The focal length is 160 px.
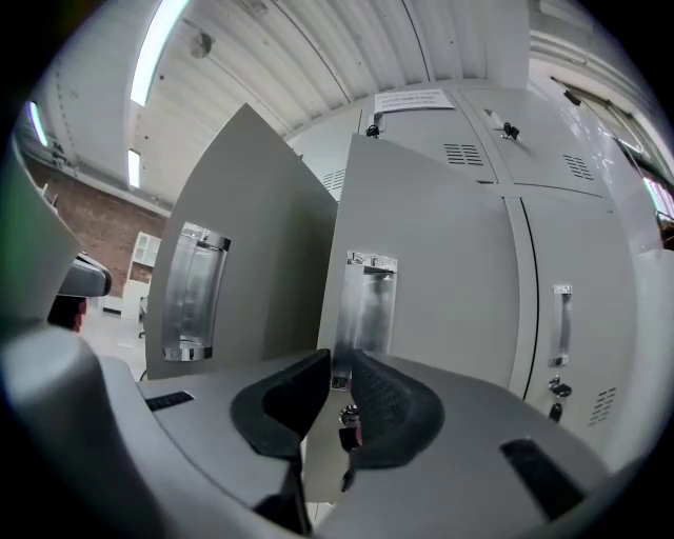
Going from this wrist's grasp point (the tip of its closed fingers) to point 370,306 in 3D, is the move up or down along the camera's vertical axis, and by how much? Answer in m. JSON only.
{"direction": "up", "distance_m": 0.023}

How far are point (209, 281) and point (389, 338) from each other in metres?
0.161

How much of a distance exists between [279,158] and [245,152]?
0.156ft

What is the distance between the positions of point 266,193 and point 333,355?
17.4 centimetres

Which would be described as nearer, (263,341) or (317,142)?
(263,341)

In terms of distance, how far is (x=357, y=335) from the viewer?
12.6 cm

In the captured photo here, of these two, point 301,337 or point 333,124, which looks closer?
point 301,337

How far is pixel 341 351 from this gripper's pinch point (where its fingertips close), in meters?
0.017

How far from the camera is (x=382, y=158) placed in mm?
154

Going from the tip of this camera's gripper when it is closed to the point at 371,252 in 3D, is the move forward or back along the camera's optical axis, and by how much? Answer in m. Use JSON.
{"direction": "forward", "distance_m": 0.029}

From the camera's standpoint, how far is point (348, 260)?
5.10 inches

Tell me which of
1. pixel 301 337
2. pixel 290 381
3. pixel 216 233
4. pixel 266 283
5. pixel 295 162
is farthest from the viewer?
pixel 301 337

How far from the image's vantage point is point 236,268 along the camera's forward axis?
132 mm

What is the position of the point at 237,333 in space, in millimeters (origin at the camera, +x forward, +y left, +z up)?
(133, 100, -59)

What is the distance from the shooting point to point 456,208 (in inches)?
6.24

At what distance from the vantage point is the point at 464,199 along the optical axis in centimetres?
16.4

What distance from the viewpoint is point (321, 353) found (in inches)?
4.22

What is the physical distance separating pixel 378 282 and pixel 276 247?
0.119m

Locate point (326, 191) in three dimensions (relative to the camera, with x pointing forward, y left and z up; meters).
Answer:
(0.260, 0.025, 0.141)

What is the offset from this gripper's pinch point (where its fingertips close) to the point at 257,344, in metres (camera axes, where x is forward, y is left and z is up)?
(0.047, 0.084, -0.026)

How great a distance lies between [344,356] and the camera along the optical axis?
117 millimetres

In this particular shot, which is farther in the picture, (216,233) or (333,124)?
(333,124)

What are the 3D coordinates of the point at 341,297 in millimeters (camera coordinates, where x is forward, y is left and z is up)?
(125, 0, -20)

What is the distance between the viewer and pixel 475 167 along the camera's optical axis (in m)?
0.206

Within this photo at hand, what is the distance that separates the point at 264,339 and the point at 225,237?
0.116 meters

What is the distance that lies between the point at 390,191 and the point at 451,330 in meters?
0.154

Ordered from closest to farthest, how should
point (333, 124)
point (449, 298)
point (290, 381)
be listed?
point (290, 381) → point (449, 298) → point (333, 124)
